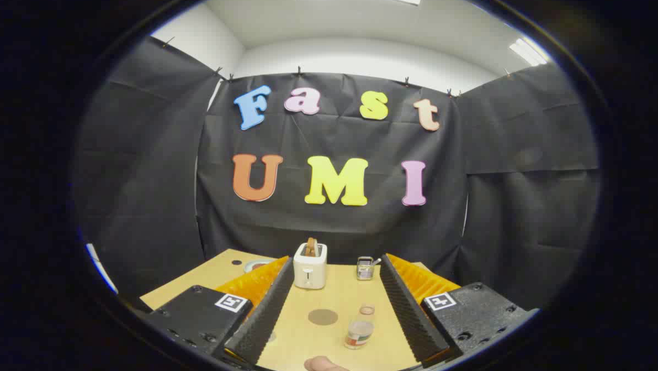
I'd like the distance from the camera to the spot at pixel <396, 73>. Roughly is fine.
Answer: 1.10 m
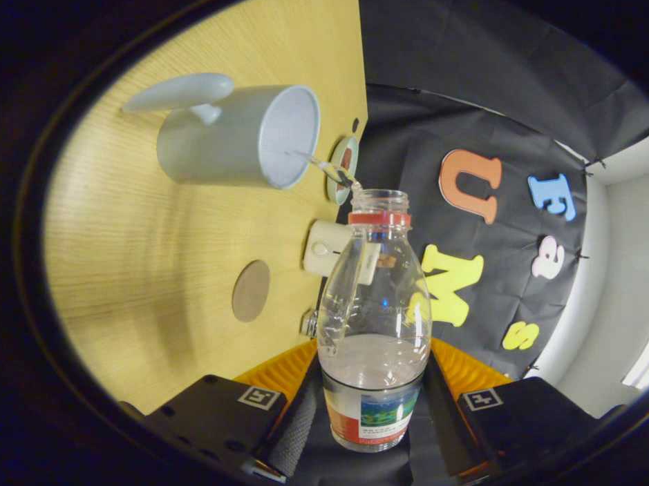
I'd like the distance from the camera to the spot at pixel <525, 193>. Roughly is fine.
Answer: 0.72 m
